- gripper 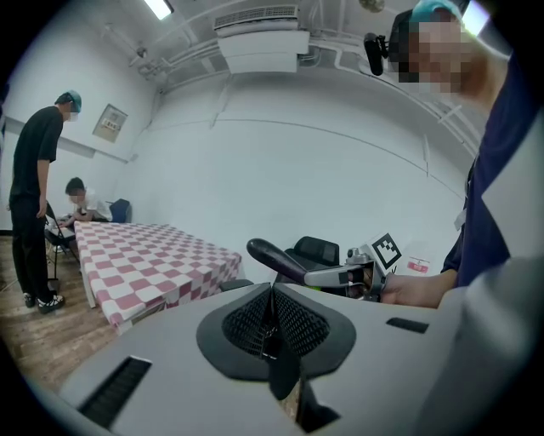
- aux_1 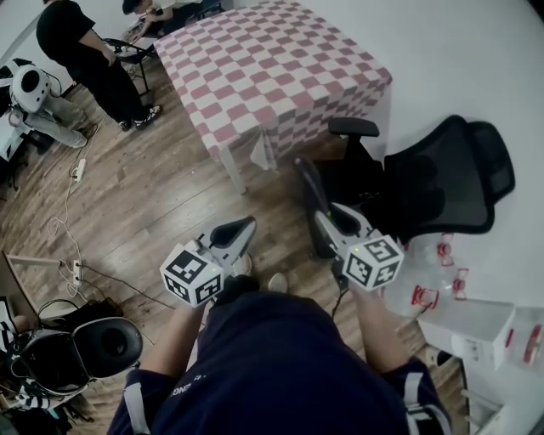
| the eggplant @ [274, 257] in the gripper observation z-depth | 23cm |
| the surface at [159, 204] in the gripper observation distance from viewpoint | 136cm |
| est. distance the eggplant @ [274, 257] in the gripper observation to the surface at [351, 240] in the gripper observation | 105cm |
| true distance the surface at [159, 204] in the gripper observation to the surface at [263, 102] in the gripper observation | 181cm |
